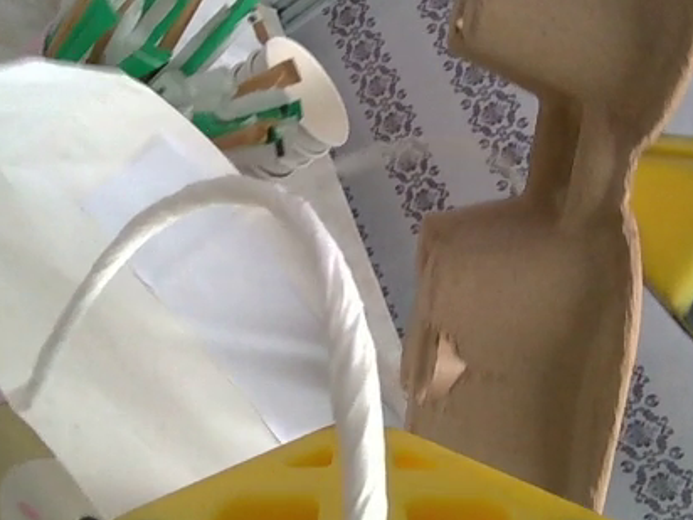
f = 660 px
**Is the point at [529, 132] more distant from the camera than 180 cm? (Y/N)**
N

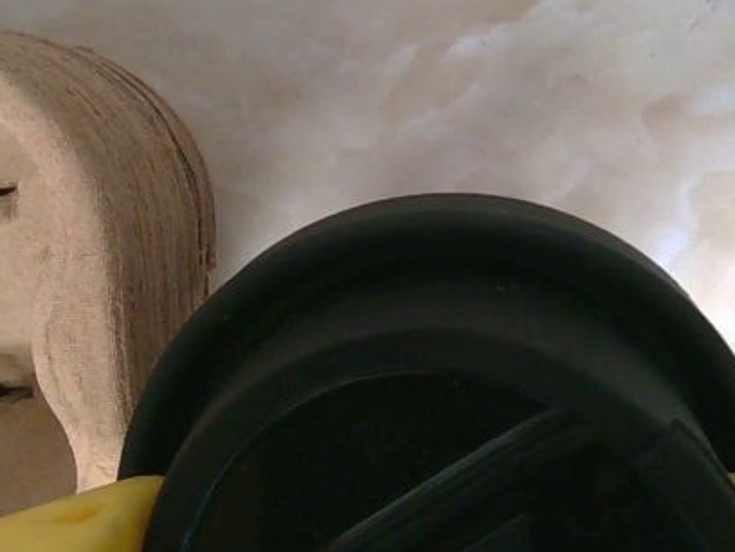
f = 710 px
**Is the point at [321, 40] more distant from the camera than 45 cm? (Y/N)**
N

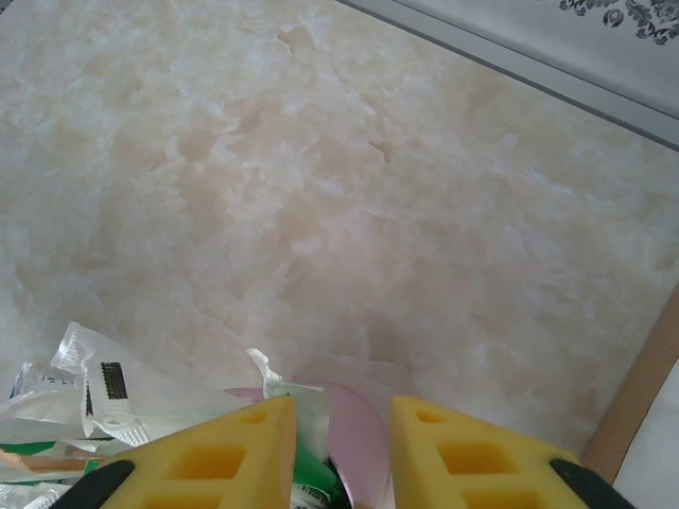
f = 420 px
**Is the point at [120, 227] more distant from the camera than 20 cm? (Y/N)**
Y

